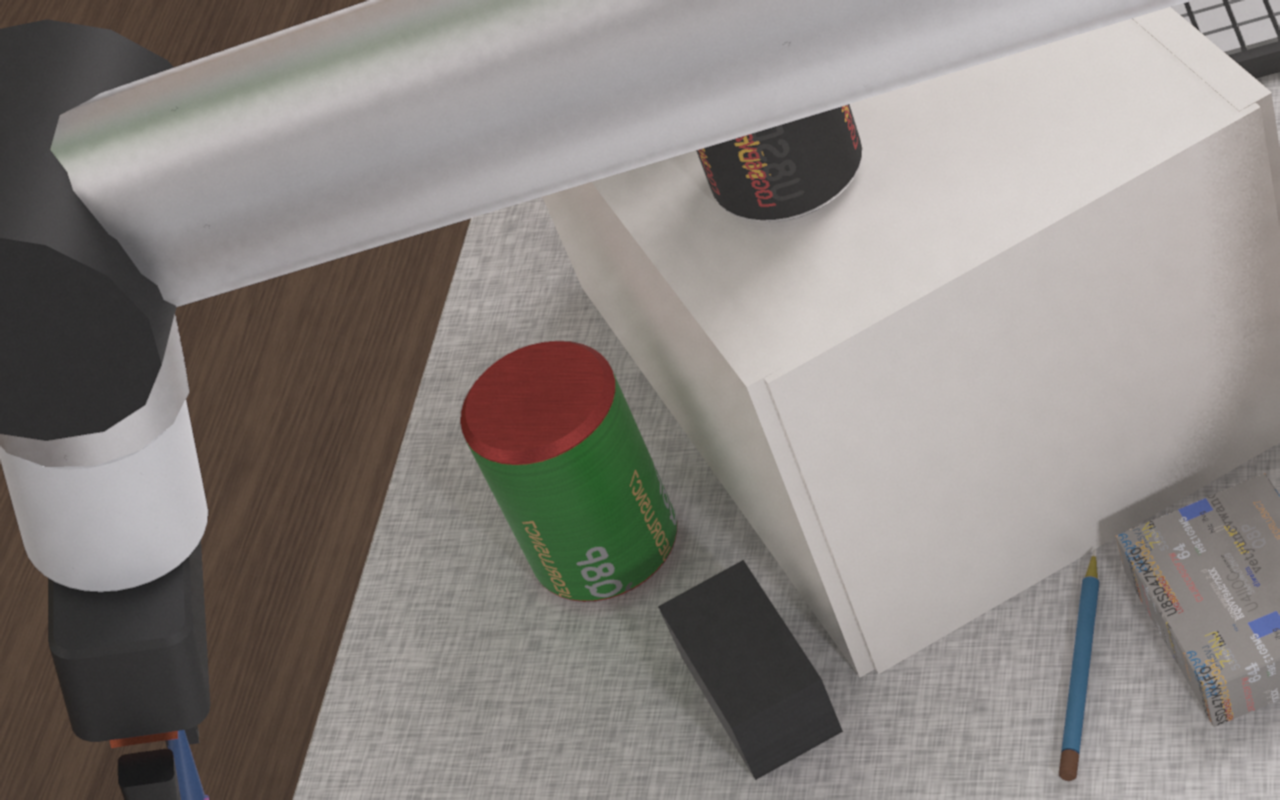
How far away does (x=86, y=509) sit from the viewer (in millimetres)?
824

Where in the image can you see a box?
[1216, 593]

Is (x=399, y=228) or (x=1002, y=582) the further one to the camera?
(x=1002, y=582)

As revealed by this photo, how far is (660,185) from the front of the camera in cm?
109.1

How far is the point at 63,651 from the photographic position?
2.748 ft

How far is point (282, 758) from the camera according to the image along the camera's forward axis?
233.4 cm

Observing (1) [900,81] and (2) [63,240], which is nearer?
(1) [900,81]

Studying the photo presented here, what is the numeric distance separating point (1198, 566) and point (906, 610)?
126mm

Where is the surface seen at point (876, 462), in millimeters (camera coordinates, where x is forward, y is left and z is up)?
(1047, -97, -26)

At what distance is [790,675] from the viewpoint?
43.01 inches

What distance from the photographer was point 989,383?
41.21 inches

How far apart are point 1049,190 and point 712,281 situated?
14.1 cm

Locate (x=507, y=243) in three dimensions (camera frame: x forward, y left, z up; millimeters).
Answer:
(1399, 73, 86)

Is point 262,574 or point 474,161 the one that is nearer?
point 474,161

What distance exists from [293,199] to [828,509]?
0.39 metres

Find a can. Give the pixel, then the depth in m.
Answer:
(570, 470), 1.137 m

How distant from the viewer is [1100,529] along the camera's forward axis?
1134mm

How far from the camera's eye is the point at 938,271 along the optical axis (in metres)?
1.01

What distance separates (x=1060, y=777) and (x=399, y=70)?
1.651 feet
